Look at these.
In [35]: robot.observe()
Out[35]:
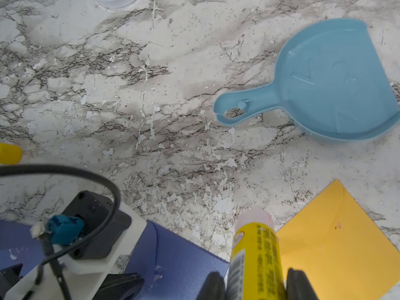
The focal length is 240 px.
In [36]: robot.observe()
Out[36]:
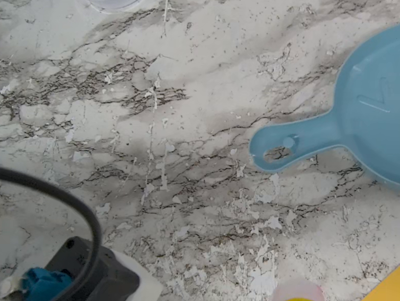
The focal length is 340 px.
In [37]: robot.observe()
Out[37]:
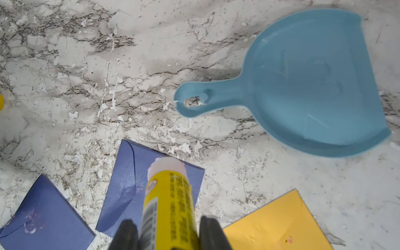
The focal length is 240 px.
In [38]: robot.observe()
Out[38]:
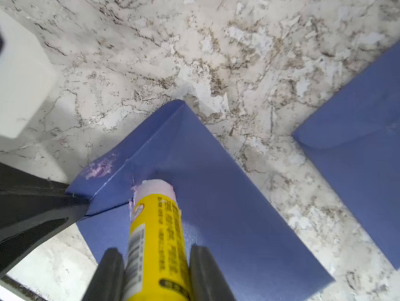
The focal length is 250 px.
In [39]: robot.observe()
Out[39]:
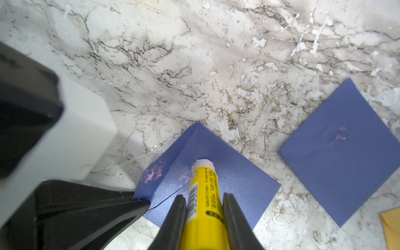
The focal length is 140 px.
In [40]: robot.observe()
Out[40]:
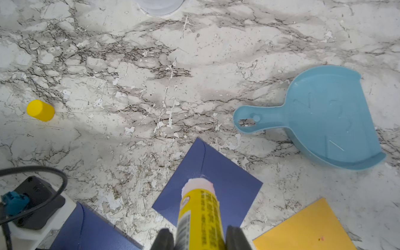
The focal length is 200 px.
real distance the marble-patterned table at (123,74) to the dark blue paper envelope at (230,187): 9.5 inches.
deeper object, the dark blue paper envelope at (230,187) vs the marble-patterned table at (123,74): The marble-patterned table.
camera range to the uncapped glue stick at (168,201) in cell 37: 3.6 inches.
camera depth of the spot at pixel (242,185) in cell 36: 12.1 inches.
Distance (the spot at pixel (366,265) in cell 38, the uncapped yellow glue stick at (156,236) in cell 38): 6.8 inches.
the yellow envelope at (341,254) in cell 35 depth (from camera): 8.7 inches.
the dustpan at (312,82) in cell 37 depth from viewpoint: 10.9 inches.
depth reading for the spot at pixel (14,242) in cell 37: 12.0 inches.
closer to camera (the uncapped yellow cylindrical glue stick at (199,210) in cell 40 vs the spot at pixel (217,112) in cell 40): The uncapped yellow cylindrical glue stick at (199,210) in cell 40.
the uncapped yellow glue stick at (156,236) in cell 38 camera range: 3.4 inches.
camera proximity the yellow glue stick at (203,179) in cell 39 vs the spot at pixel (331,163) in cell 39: The yellow glue stick at (203,179) in cell 39.
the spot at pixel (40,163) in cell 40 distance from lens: 11.6 inches.
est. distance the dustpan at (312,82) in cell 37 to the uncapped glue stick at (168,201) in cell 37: 9.5 inches.
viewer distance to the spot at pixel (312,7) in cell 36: 13.2 inches.
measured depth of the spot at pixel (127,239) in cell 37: 2.8 inches.
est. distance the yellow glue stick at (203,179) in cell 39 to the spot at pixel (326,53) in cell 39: 7.4 inches.
